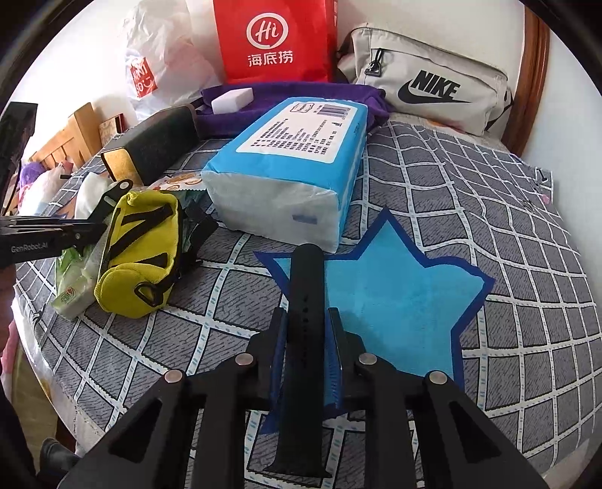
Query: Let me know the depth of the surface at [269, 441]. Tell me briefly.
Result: Around 84 mm.
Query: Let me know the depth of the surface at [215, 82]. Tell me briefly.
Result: Around 387 mm.
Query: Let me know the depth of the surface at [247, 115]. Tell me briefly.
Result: Around 239 mm.
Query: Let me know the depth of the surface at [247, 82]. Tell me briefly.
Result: Around 378 mm.
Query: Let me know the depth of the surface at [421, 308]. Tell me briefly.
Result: Around 121 mm.
